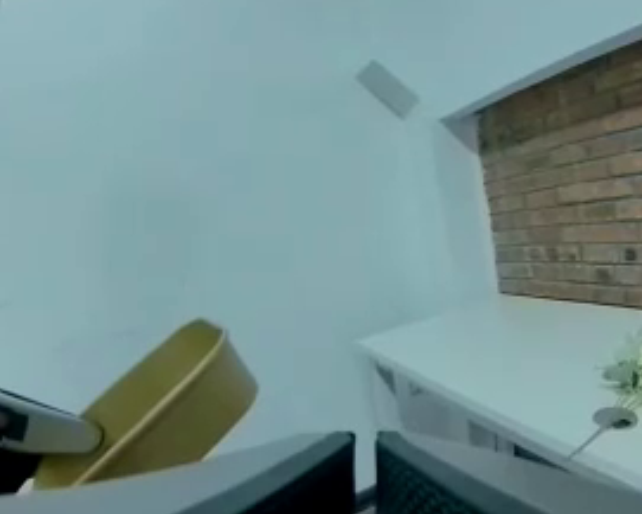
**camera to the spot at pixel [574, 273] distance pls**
35.5 in

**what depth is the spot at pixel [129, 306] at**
38.7 in

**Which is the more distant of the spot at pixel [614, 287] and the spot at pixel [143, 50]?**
The spot at pixel [143, 50]

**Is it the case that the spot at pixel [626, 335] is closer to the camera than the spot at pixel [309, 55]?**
Yes

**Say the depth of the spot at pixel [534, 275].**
41.3 in

